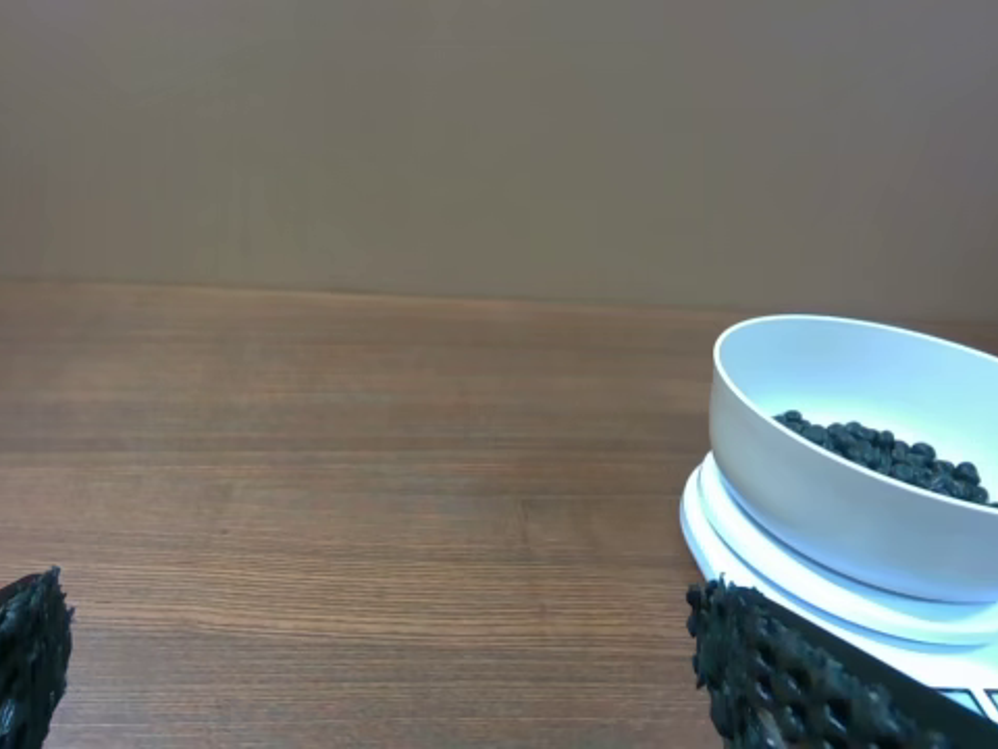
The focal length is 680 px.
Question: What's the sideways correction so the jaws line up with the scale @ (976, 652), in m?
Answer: About 0.238m right.

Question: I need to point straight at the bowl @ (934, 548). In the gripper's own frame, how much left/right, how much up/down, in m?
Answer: Move the gripper 0.197m right and 0.092m down.

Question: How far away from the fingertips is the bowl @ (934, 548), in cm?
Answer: Close to 24.9cm.

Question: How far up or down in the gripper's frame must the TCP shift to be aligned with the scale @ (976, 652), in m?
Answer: It's 0.150m down in the gripper's frame.

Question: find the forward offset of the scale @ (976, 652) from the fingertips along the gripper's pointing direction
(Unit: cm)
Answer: It's 12.7cm.

